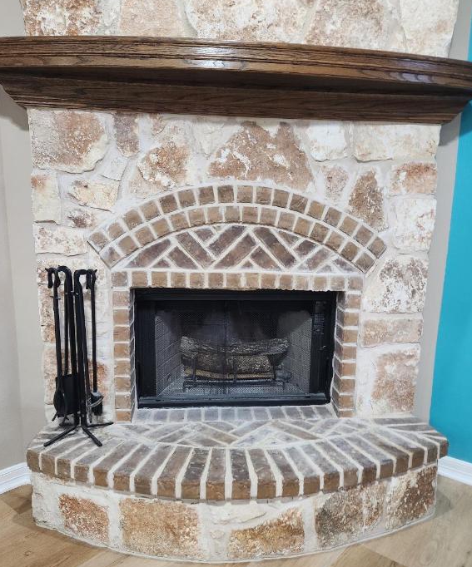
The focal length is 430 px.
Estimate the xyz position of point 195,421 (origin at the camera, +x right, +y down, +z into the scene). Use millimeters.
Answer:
(-167, 563, 1770)

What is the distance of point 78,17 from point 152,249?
81 cm

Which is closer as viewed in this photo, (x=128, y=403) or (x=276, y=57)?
(x=276, y=57)

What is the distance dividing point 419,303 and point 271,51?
3.64ft

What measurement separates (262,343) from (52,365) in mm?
892

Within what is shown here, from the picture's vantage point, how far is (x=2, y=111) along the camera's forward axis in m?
1.63

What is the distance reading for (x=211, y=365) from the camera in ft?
6.53

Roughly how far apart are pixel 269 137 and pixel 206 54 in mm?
393

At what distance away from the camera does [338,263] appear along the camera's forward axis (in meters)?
1.72

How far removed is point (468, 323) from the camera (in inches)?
72.8

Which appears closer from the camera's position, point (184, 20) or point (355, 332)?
point (184, 20)

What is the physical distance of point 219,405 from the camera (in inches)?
74.9

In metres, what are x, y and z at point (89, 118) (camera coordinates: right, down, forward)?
(-0.52, -0.59, 1.55)

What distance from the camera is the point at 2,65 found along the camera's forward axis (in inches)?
53.5

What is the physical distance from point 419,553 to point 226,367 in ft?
3.28

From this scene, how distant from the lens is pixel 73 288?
1592 millimetres

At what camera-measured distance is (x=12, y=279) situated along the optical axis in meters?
1.74

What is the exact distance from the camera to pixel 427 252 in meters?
1.75

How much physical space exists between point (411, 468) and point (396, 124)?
4.23 feet

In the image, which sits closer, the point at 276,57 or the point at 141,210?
the point at 276,57

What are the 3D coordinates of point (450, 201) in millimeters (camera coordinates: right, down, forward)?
(909, -347, 1836)
